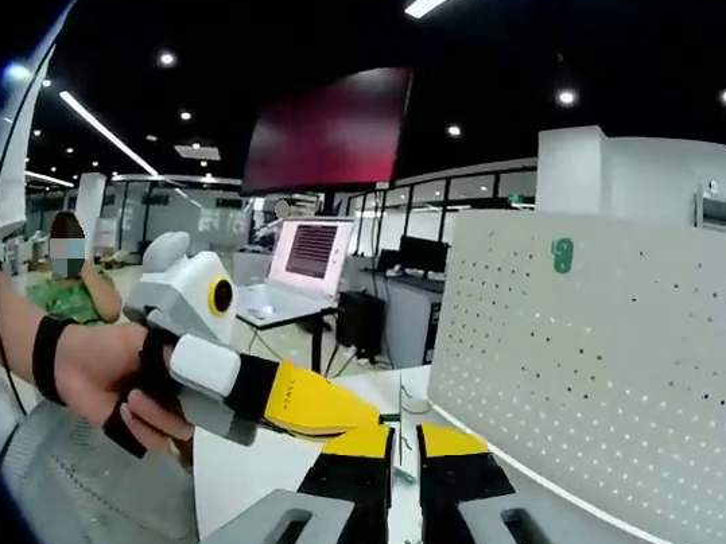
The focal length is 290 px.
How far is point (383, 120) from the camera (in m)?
0.57
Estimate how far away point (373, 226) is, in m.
5.64
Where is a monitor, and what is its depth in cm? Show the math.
Position in the image: (310, 252)
Edge pixels: (300, 290), (319, 218)
Size in the image = sqrt((319 - 300)^2 + (290 - 218)^2) = 74 px
True size: about 22.4 cm
Distance from the camera = focal length * true size / size in the image = 290 * 22.4 / 74 = 87.8 cm
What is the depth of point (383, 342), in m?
2.70
